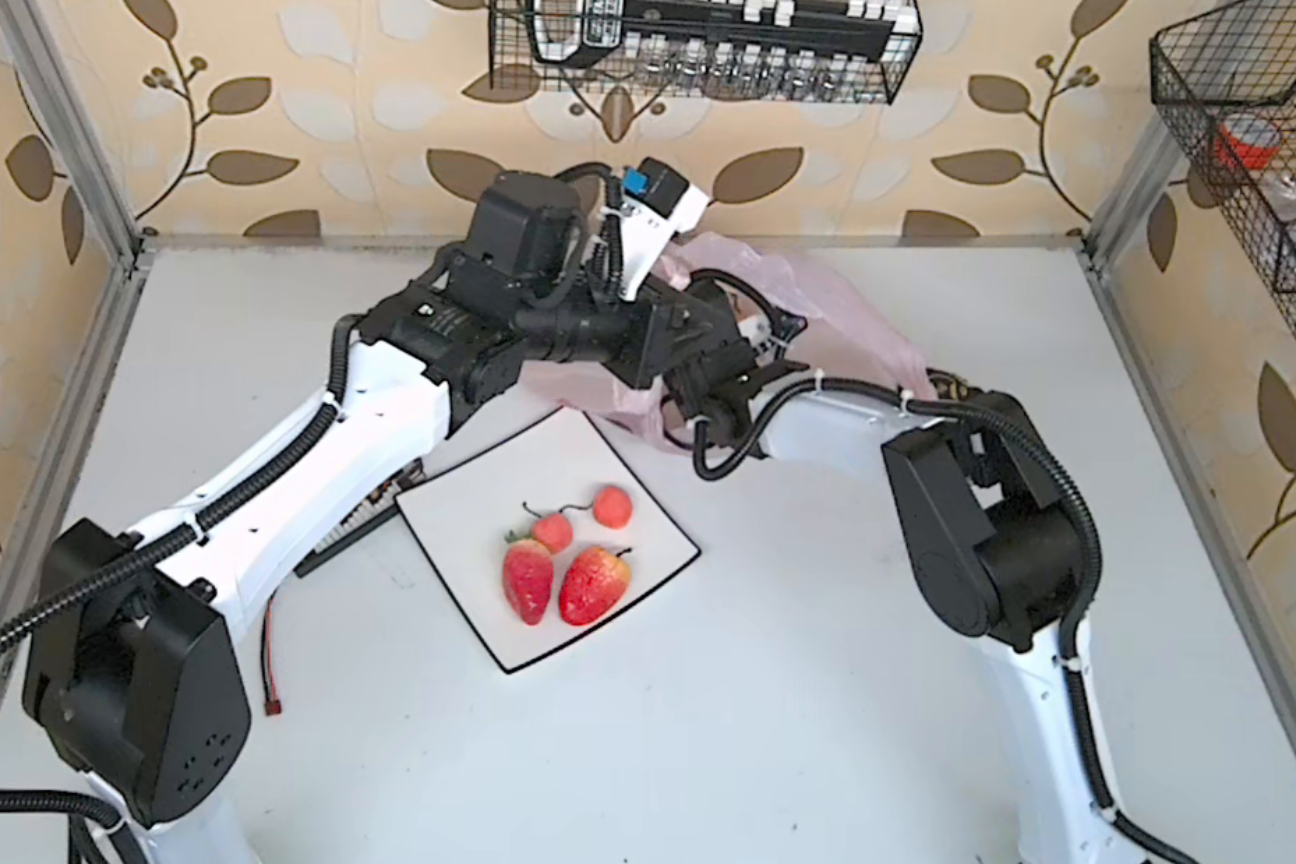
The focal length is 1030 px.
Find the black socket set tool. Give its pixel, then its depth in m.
(583, 4), 0.859 m
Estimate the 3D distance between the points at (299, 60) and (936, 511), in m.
0.79
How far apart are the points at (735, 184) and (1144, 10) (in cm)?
44.0
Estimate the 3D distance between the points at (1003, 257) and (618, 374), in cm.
71.0
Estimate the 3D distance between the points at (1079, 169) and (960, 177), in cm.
13.5
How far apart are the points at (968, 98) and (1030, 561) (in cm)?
66.7
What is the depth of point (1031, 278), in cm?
119.3
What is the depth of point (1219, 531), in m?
1.04
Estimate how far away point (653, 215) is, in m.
0.68
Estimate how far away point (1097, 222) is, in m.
1.24
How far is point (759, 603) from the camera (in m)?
0.94
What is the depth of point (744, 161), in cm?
117.5
